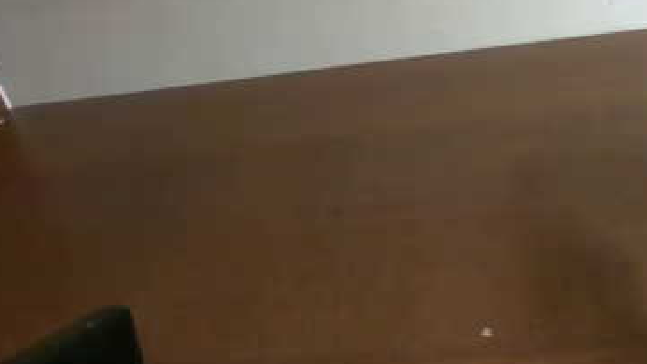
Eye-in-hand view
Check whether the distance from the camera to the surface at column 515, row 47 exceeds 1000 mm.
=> No.
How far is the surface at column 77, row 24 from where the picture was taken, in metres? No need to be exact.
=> 0.68 m.
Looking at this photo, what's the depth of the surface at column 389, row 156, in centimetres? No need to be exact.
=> 47 cm.
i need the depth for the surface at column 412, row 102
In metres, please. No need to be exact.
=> 0.53 m.
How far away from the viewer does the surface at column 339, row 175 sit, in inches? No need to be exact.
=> 18 in.
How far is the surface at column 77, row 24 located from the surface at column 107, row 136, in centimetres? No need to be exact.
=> 15 cm.
